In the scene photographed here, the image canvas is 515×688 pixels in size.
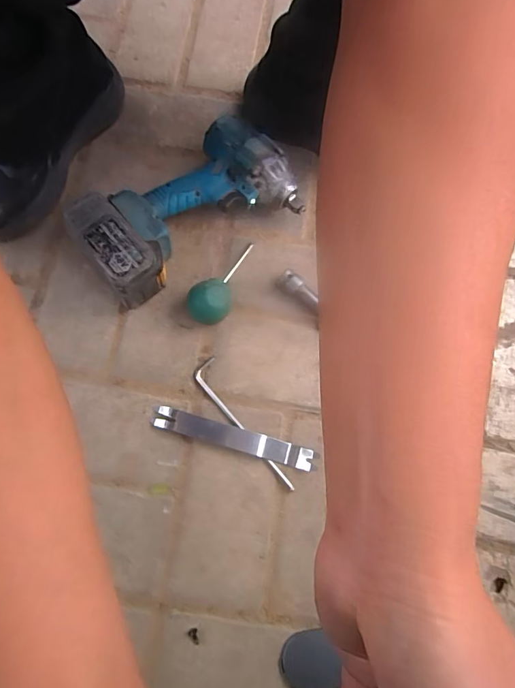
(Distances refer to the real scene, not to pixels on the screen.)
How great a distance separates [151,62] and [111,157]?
6.23 inches

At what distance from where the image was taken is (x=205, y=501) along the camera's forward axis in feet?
1.37

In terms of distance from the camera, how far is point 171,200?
0.45m

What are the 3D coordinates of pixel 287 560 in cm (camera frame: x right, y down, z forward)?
(2.6, 20.8, 41.0)

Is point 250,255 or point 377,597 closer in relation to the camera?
point 377,597

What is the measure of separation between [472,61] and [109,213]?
346 millimetres

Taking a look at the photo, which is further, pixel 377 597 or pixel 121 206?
pixel 121 206

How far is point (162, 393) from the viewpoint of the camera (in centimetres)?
43.8

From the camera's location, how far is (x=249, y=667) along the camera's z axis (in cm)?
39.0

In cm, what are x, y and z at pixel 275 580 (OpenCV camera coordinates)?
(1.4, 22.7, 40.8)

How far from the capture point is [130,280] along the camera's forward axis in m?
0.40

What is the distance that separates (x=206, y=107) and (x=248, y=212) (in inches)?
6.46

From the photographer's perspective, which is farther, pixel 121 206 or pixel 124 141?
pixel 124 141

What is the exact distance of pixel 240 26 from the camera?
0.57 metres

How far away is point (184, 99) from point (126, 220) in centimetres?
23.5

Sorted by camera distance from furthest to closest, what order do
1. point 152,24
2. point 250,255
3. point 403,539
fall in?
1. point 152,24
2. point 250,255
3. point 403,539

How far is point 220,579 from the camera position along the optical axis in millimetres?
404

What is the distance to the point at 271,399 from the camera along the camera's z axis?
1.476 ft

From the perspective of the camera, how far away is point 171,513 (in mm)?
412

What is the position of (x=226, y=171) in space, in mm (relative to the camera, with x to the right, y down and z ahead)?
(-37, -195, 459)

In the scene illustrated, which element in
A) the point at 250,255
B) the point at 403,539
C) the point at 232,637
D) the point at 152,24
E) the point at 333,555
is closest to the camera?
the point at 403,539

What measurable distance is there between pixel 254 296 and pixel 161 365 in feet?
0.43

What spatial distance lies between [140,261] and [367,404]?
0.994 feet
